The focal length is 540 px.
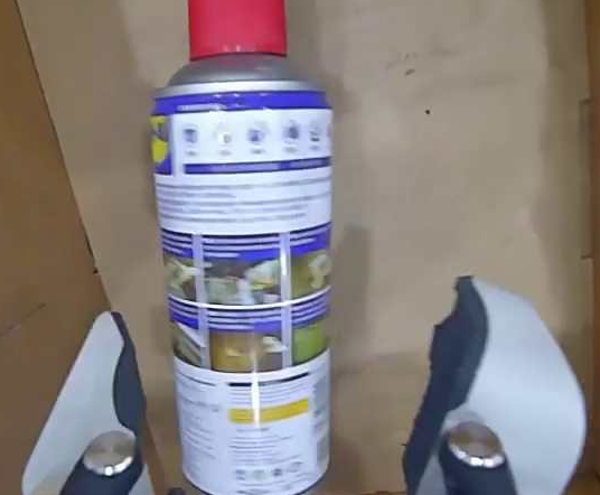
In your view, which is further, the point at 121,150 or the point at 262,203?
the point at 121,150

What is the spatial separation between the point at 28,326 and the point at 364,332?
0.466 ft

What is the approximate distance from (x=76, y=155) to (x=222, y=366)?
0.129 meters

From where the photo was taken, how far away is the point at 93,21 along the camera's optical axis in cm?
22.3

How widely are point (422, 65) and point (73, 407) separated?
18.6cm

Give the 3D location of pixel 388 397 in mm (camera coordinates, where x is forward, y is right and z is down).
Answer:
(252, 43, 72)

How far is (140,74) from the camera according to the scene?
0.227m

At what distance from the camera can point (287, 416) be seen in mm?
170

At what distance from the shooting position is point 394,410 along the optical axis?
0.253 metres

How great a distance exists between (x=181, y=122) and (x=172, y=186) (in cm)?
1.9

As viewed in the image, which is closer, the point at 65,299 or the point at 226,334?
the point at 226,334

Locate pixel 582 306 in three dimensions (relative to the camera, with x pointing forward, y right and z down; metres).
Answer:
(0.238, 0.127, 0.026)

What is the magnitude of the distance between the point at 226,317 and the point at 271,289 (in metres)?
0.016

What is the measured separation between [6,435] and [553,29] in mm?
245

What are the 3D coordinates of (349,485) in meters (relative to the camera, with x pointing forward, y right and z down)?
(0.264, 0.026, 0.124)

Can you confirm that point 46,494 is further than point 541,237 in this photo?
No

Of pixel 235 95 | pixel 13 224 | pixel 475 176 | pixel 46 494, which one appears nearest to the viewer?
pixel 46 494

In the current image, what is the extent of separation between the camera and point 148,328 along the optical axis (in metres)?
0.253

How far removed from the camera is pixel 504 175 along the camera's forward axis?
0.227 m

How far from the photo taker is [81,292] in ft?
0.743

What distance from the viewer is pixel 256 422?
0.167m

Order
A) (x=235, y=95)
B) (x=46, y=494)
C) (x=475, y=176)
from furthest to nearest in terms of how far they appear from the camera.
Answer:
(x=475, y=176) > (x=235, y=95) > (x=46, y=494)

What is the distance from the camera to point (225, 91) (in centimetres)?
15.0
